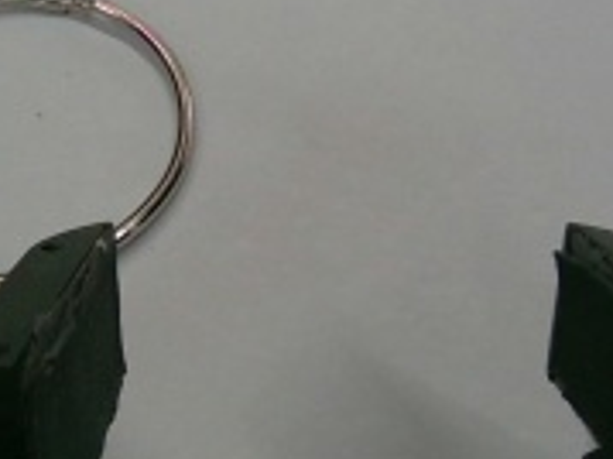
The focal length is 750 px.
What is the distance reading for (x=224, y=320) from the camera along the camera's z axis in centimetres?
14.2

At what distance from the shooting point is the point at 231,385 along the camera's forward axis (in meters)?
0.14

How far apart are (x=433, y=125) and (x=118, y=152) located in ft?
0.23

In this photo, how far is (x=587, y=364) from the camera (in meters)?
0.09

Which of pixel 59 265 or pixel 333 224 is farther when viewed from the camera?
pixel 333 224

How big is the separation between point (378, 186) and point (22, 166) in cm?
7.7

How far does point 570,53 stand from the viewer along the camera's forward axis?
0.18 meters

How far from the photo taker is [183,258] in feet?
0.49

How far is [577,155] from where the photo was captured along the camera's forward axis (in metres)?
0.16

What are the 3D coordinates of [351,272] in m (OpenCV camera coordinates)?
(0.009, 0.008, 0.148)

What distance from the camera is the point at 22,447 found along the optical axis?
65 mm

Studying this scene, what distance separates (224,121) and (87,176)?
33mm

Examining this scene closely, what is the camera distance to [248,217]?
154 mm

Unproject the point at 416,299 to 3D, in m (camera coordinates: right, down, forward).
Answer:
(0.021, 0.014, 0.145)

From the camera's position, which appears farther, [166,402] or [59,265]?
[166,402]

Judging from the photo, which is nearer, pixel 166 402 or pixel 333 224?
pixel 166 402

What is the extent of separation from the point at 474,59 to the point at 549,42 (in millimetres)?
20
